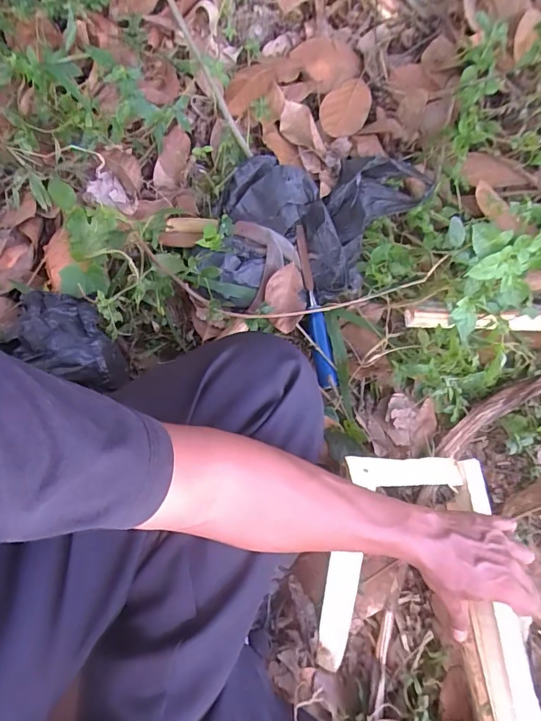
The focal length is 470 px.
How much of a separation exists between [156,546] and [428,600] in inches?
12.49

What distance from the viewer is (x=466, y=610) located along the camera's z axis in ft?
1.487

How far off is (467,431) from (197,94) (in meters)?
0.578

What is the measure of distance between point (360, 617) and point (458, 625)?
0.098 metres

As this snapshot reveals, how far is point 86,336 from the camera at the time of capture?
0.482m

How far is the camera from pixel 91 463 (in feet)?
0.799

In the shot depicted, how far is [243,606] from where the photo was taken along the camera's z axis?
394mm

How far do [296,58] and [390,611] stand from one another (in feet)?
2.438

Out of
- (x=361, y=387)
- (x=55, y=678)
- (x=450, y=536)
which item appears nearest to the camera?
(x=55, y=678)

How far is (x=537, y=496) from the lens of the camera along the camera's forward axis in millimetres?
536

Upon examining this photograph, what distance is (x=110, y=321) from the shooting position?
0.521m

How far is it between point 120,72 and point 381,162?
0.334 metres

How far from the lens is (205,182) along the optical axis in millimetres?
658

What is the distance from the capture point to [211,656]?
0.382m

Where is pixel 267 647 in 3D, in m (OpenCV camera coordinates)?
(-0.003, 0.296, 0.480)

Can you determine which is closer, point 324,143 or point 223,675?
point 223,675

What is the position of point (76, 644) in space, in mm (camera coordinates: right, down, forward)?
(-160, 233, 383)

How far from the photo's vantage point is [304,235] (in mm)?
625

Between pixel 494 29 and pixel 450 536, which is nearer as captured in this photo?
pixel 450 536

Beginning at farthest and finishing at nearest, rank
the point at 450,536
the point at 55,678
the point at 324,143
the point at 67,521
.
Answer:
the point at 324,143 > the point at 450,536 > the point at 55,678 > the point at 67,521

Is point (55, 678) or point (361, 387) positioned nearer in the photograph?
point (55, 678)

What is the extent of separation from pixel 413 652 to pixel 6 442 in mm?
470

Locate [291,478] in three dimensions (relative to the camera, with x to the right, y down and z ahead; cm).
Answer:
(1.5, 8.8, 34.7)
